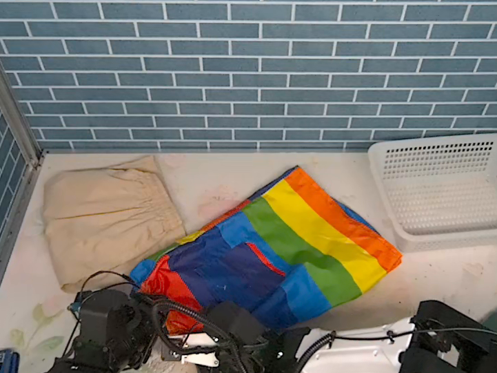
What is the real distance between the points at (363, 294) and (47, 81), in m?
0.819
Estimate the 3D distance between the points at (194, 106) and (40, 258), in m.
0.470
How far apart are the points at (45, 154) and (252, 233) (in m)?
0.587
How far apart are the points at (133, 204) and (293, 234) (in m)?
0.349
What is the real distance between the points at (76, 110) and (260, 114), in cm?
43.0
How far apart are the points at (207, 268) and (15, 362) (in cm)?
37.7
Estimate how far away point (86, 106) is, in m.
1.178
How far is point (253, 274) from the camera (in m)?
0.997
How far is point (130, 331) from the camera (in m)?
0.780
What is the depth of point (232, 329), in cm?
69.2
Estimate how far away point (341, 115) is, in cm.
119.8
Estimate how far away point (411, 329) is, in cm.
53.9
